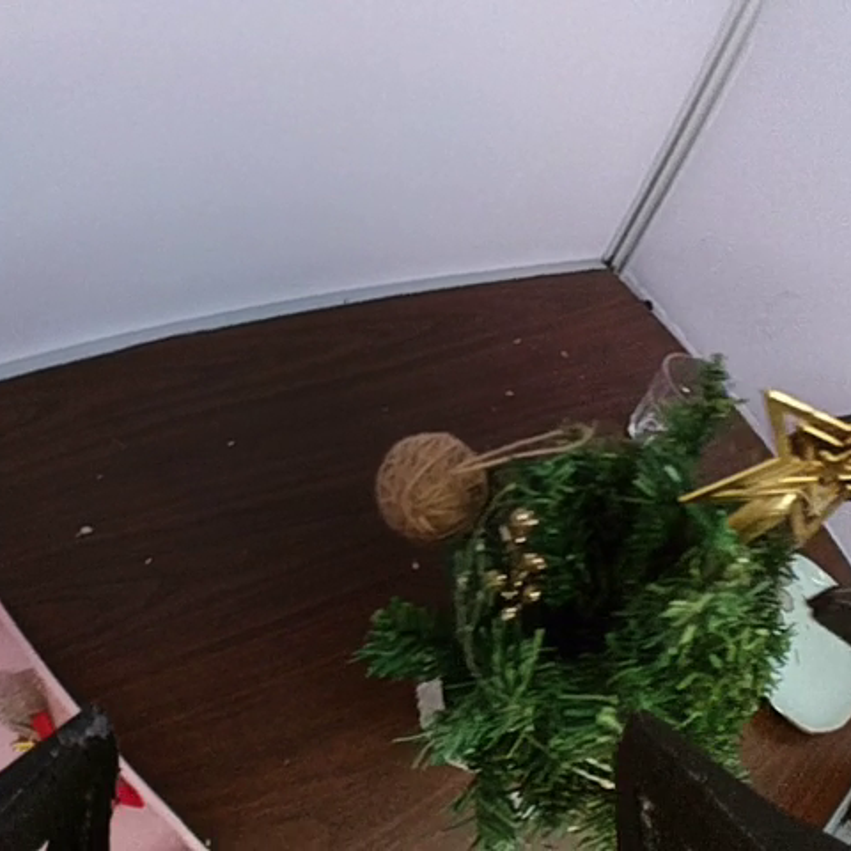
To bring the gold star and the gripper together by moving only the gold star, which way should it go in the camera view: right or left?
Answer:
left
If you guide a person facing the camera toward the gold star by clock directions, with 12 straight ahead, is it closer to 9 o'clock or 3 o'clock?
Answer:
9 o'clock
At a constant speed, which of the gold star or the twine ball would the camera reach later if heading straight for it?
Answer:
the twine ball
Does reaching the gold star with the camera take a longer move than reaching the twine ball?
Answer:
no
